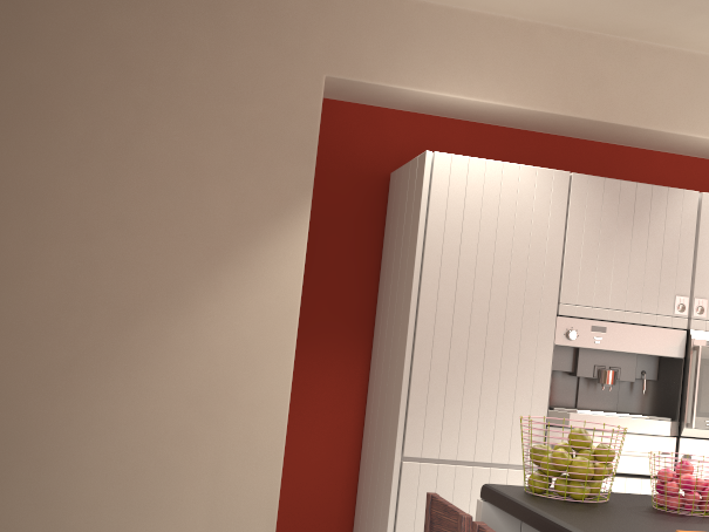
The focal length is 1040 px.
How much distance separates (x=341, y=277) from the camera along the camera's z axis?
5011mm

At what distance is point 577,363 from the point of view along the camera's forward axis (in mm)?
4576

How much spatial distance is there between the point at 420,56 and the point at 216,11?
0.91 m

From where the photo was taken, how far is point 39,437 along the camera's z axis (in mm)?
4323

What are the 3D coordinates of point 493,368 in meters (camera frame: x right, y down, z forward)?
(0.59, 0.43, 4.36)

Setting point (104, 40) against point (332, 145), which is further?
point (332, 145)

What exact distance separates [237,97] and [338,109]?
668 millimetres

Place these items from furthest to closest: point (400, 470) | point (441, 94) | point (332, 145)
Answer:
point (332, 145), point (441, 94), point (400, 470)

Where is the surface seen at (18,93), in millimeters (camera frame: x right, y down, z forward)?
(-1367, -704, 4375)

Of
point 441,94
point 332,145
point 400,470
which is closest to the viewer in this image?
point 400,470

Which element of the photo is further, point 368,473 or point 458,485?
point 368,473

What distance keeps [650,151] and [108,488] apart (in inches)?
123

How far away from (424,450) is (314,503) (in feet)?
2.88

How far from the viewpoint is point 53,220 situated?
4374mm

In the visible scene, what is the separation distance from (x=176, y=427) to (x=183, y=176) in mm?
1058

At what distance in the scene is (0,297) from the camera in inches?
170

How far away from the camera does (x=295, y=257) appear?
4544mm

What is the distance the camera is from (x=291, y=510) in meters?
4.92

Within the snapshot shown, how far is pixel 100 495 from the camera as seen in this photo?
14.3 ft

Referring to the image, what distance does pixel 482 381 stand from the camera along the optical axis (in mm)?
4354

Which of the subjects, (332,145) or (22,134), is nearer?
(22,134)

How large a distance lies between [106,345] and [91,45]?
1.25 metres

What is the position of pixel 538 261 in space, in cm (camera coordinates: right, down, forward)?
(79, -2, 442)
